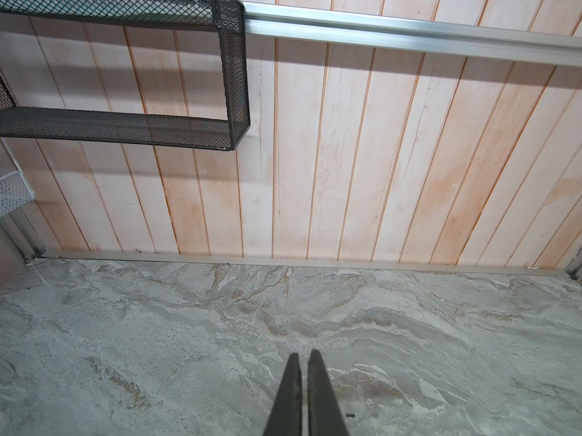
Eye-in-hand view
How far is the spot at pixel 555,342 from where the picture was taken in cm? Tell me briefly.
Close to 36.7 centimetres.
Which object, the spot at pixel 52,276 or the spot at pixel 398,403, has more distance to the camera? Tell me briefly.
the spot at pixel 52,276
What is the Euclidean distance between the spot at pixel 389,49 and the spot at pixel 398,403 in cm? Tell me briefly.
Around 44.4 centimetres, point to point.
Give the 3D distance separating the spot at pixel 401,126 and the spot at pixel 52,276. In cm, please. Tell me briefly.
Approximately 64.6 centimetres.
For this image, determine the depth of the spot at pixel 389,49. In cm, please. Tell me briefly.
Roughly 33.7 centimetres from the viewpoint.
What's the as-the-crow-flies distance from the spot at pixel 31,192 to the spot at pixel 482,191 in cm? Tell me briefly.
roughly 74.2 centimetres
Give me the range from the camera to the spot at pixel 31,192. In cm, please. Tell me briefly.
Roughly 38.8 centimetres.
